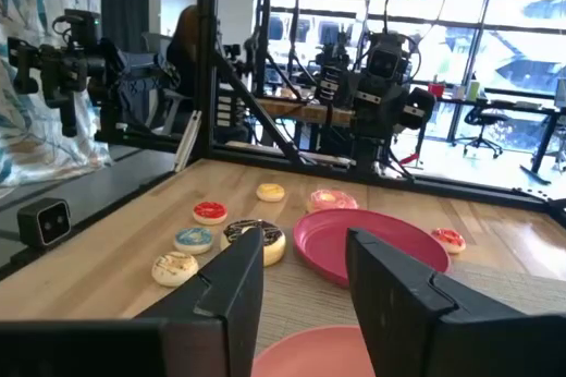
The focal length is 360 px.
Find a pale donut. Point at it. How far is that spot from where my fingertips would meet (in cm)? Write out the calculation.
Where the fingertips would meet: at (313, 248), depth: about 10.9 cm
Pale donut: at (174, 268), depth: about 37.1 cm
Ahead = object depth - fingertip depth = 37.1 - 10.9 = 26.2 cm
Right of the fingertips: about -12.0 cm
Down from the fingertips: about 6.5 cm
Total distance = sqrt(ahead^2 + right^2 + down^2) = sqrt(26.2^2 + (-12.0)^2 + 6.5^2) = 29.5 cm
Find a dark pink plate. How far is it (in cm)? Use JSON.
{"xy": [321, 227], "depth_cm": 50.7}
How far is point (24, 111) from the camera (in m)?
2.570
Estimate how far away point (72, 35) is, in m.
0.717
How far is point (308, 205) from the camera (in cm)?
60.5
